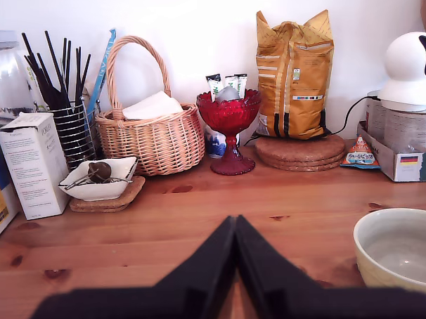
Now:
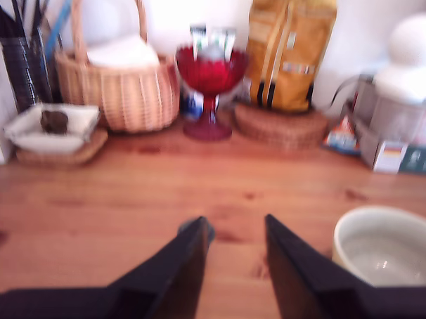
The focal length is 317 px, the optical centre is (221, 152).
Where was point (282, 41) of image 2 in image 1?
[289, 76]
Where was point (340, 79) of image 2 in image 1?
[349, 101]
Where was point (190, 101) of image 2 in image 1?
[214, 141]
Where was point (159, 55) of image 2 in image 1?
[183, 105]
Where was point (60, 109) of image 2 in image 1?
[103, 160]
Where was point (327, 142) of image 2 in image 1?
[347, 162]
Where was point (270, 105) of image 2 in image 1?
[288, 135]
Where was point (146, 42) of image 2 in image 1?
[170, 95]
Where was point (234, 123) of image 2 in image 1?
[256, 155]
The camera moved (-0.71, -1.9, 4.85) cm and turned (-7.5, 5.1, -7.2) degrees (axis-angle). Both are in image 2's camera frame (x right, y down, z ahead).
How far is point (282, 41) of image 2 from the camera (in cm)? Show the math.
Same point in image 1: (289, 76)
Lens distortion: small
Without the rotation = (289, 76) rotated by (7.5, -5.1, 7.2) degrees = (274, 40)
Shift in x = 274 - 282 = -8 px, too small to triangulate
Estimated depth: about 54.8 cm
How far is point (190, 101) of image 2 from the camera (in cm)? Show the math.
Same point in image 1: (214, 141)
Lens distortion: small
Without the rotation = (214, 141) rotated by (7.5, -5.1, 7.2) degrees = (189, 96)
Shift in y = 96 - 101 = -5 px, too small to triangulate
Estimated depth: about 62.0 cm
